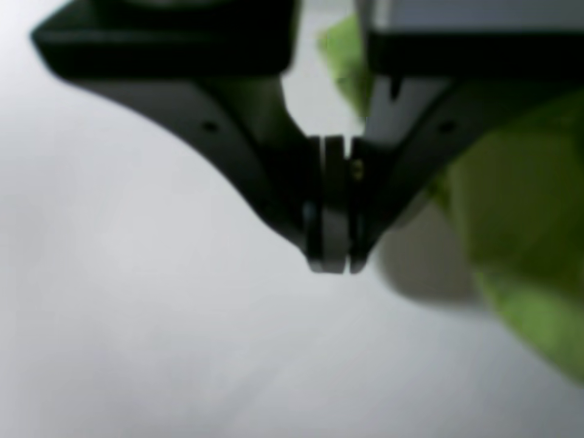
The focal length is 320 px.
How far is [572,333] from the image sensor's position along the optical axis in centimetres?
12.5

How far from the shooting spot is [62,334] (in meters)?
0.171

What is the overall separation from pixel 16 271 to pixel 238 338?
107 mm

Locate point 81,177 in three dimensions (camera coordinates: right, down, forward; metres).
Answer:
(-0.095, -0.019, 0.162)

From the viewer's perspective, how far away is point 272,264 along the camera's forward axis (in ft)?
0.534

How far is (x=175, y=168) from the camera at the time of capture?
16.0cm

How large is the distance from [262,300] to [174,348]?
0.049 m

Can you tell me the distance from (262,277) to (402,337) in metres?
0.079

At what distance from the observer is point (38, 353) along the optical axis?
6.78 inches

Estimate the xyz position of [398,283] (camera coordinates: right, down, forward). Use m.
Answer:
(0.055, 0.033, 0.162)

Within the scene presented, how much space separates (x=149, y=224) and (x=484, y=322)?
0.572 ft

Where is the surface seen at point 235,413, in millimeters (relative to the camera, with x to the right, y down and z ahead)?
(-28, 99, 172)

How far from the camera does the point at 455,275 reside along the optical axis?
0.160 meters

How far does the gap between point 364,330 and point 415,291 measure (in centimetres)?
3.3

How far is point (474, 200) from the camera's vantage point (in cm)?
13.0

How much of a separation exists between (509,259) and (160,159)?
162 mm

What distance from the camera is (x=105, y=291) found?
16.8 cm

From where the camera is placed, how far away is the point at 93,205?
0.163m
